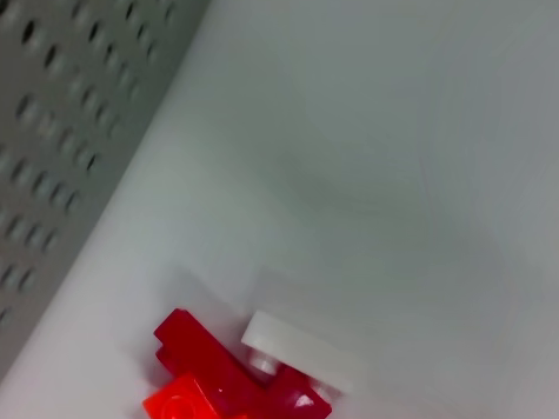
Prompt: What's the z-distance of point <556, 173> from the camera in mm? Just the number.
Response: 200

Prompt: In this picture, how far from the camera is point <291, 418> in mm? Just the number.
Response: 180

Prompt: Has point <97, 260> got more than 80 mm of space between it and the camera?
Response: Yes.

Prompt: Report the depth value at point <320, 410>. (in mm) Just the number.
Response: 179

Prompt: i need the depth for point <528, 263>
(in mm) Just the number.
Response: 196

Prompt: From point <556, 173>, how far is point <528, 263> in mm? Just the number.
Response: 26

Prompt: Please report the distance between the lens and point <419, 224>. (in mm) Just the number.
Response: 199

